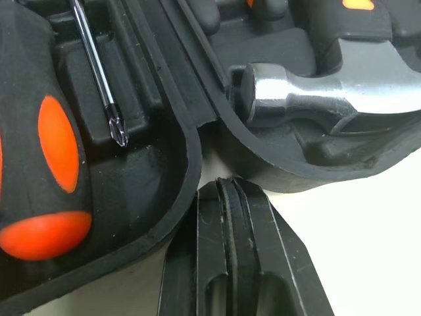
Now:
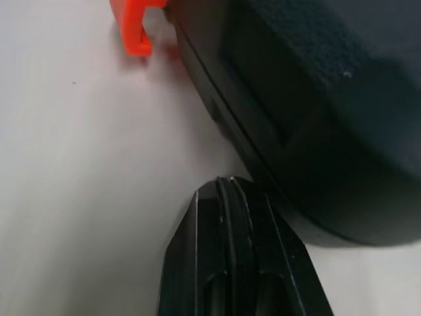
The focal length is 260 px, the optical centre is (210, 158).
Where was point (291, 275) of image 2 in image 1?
on the gripper
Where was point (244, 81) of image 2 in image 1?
moved
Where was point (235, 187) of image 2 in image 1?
on the gripper
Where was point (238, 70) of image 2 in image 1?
moved
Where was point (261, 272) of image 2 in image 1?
on the gripper
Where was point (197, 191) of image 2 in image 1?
on the gripper
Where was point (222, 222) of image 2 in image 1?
on the gripper
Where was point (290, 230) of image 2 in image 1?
on the gripper
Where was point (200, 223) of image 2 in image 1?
on the gripper
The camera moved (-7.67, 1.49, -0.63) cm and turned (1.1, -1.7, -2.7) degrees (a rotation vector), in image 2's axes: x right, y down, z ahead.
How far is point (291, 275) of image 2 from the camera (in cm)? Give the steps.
Same point in image 1: it moves with the camera, so can't triangulate
Estimated depth ≈ 5.6 cm
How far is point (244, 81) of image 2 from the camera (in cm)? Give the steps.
Same point in image 1: it moved, so can't triangulate
Estimated depth ≈ 6.5 cm
